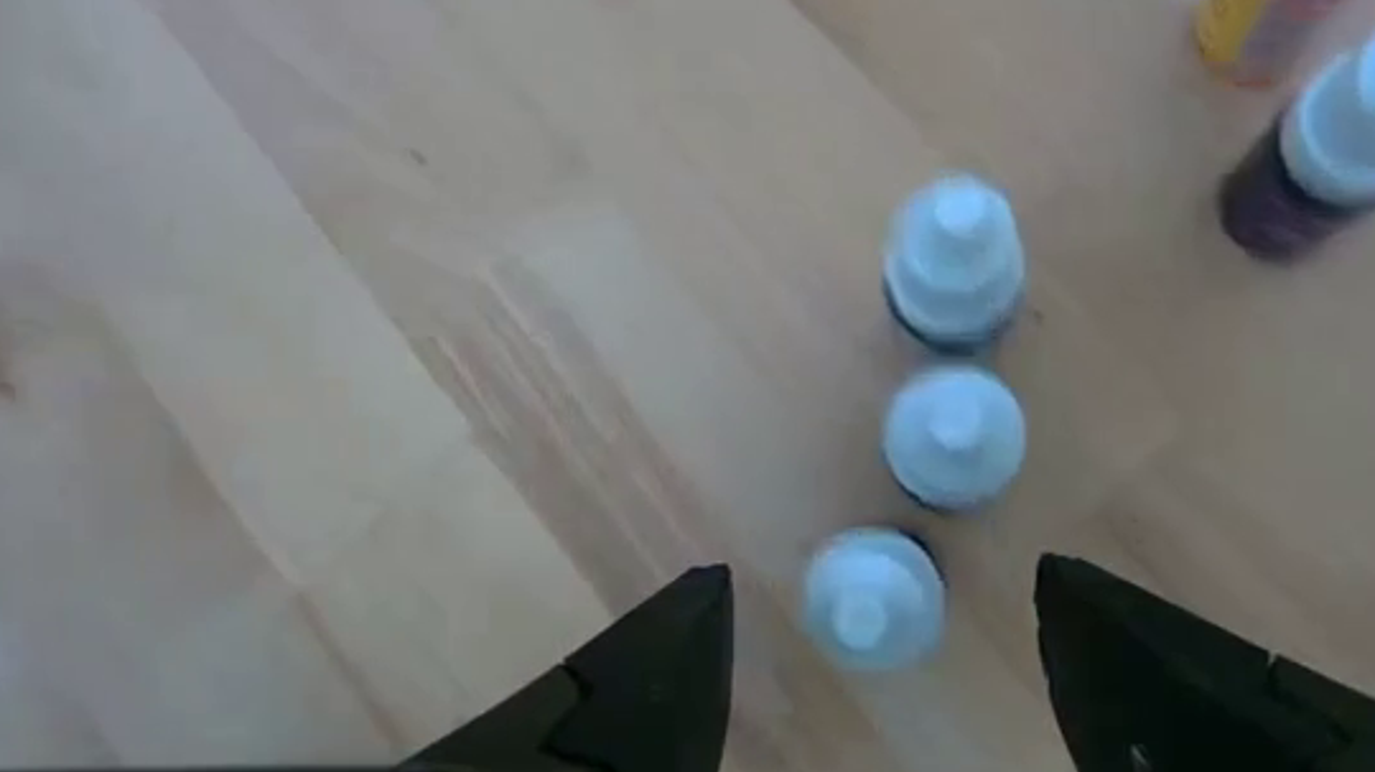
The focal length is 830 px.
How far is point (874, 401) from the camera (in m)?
0.14
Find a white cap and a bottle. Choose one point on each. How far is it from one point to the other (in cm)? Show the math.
White cap: pixel (953, 426), depth ≈ 9.2 cm
Bottle: pixel (1366, 136), depth ≈ 9.5 cm
Gap in the image plane ≈ 6.0 cm
Depth gap = 9.5 - 9.2 = 0.3 cm
Distance = √(gap in the image plane² + depth gap²) = √(6.0² + 0.3²) = 6.0 cm
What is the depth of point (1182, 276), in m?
0.13
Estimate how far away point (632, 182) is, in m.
0.15
